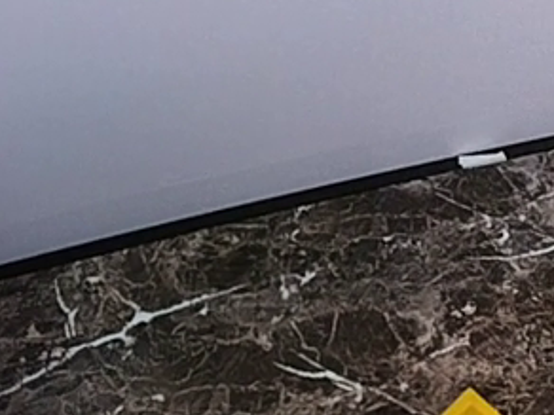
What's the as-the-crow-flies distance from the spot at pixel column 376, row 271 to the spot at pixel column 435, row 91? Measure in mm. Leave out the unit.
205

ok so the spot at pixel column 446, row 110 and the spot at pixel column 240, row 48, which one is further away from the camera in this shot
spot at pixel column 446, row 110

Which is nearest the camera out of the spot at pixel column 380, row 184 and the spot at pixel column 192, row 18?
spot at pixel column 192, row 18

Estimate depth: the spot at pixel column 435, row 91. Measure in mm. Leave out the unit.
677

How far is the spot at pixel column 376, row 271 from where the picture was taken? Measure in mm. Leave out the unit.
629

